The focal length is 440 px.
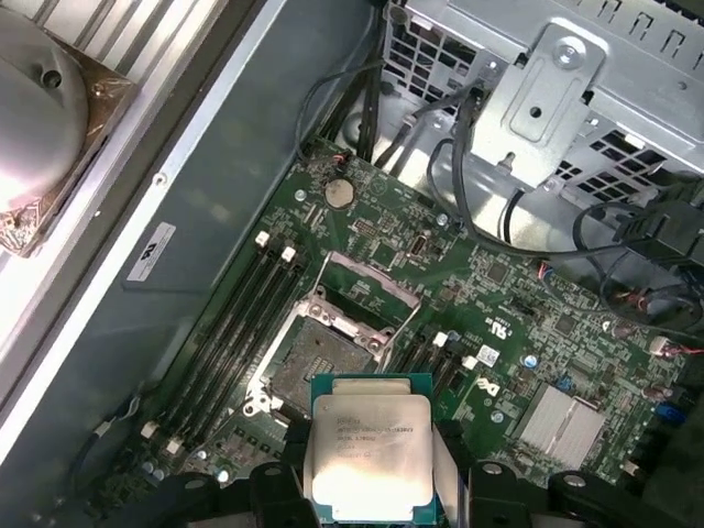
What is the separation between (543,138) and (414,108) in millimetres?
129

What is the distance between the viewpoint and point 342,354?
0.298m

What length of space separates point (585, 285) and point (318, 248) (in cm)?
19.4

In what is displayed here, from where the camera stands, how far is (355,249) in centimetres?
30.6

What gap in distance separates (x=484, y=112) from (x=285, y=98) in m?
0.108

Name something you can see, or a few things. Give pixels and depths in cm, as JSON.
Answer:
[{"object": "motherboard", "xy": [495, 331], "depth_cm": 30.1}, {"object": "cpu", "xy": [369, 463], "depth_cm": 15.0}]

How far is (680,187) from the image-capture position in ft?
0.788

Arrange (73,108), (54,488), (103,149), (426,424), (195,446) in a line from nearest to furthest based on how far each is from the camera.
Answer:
(426,424) < (54,488) < (195,446) < (73,108) < (103,149)

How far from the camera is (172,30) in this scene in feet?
1.109

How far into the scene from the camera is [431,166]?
292mm

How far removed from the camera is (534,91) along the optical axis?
0.745 ft

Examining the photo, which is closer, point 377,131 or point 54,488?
point 54,488

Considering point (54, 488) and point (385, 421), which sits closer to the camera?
point (385, 421)

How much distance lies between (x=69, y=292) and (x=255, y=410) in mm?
173

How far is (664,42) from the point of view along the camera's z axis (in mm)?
227

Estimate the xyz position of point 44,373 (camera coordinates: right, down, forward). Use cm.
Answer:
(-11.0, 3.8, 15.6)

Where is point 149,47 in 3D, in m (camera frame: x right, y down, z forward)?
(-0.157, -0.173, 0.338)

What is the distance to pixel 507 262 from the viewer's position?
30.4 cm
